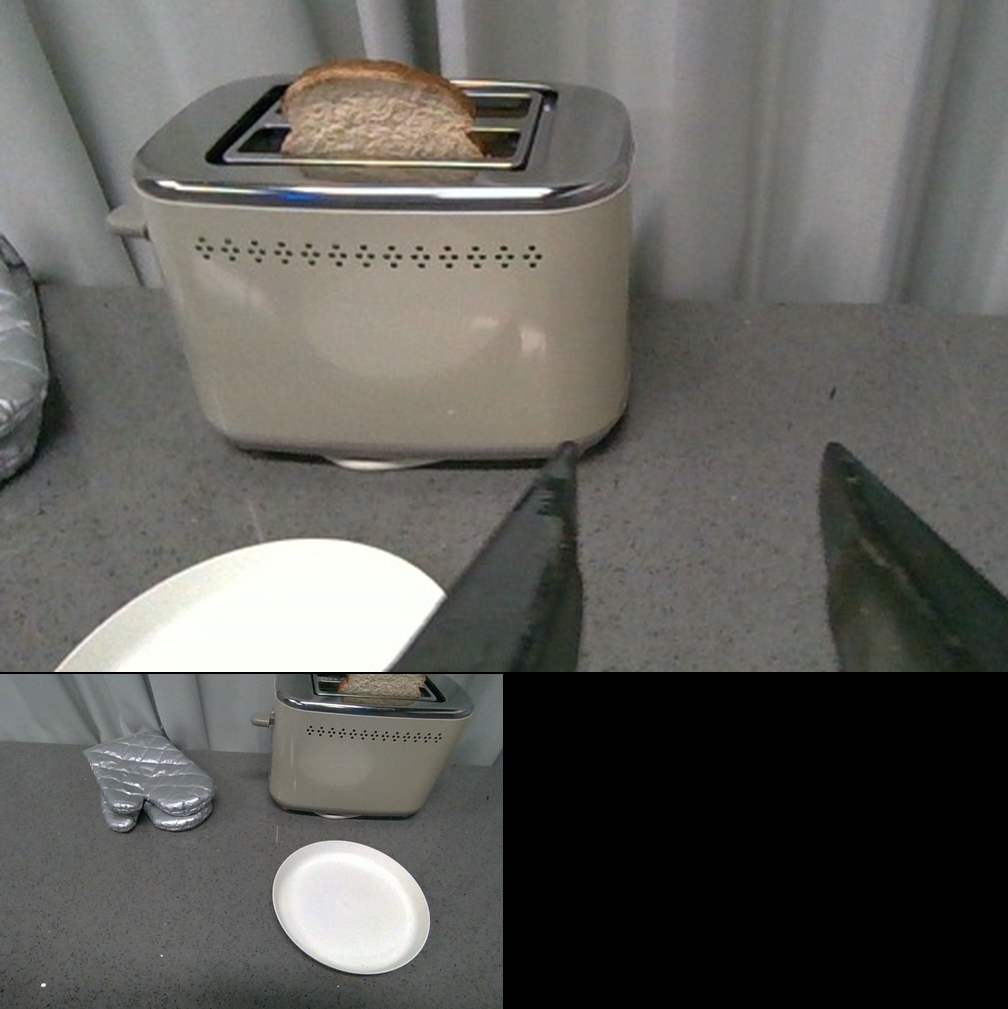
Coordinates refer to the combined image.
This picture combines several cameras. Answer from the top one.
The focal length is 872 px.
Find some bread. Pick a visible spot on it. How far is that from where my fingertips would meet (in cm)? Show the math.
Where the fingertips would meet: pixel (678, 465), depth ≈ 10.0 cm
Bread: pixel (378, 113), depth ≈ 41.7 cm
Ahead = object depth − fingertip depth = 41.7 − 10.0 = 31.7 cm
Right of the fingertips ≈ -11.9 cm
Down from the fingertips ≈ -9.7 cm
Straight-line distance = √(ahead² + right² + down²) = √(31.7² + (-11.9)² + (-9.7)²) = 35.2 cm
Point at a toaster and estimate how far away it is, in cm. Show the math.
Position in the image: (396, 293)
Edges: (163, 265), (629, 279)
Apparent span = √((629 − 163)² + (279 − 265)²) = 466 px
Actual span ≈ 23.5 cm
Distance from the camera = focal length × actual span / apparent span = 872 × 23.5 / 466 = 44.0 cm
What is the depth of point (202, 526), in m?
0.462
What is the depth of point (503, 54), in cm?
60.7
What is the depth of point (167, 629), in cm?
39.8
